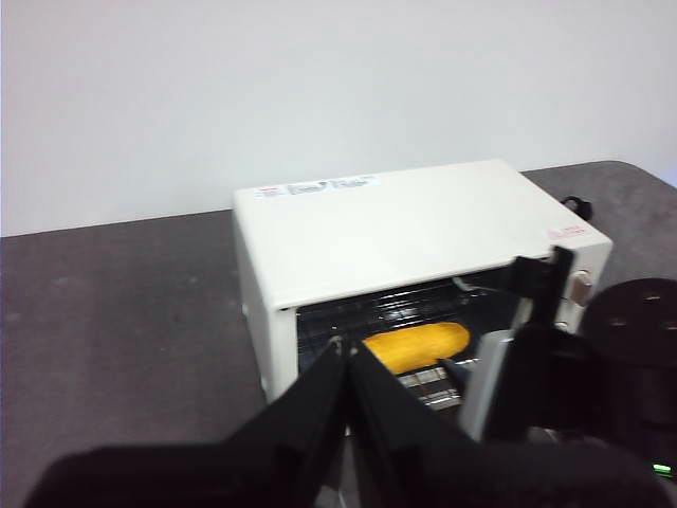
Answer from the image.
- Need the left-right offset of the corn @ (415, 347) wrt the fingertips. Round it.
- right 3 in
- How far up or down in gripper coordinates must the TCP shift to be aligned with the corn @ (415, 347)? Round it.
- down 7 in
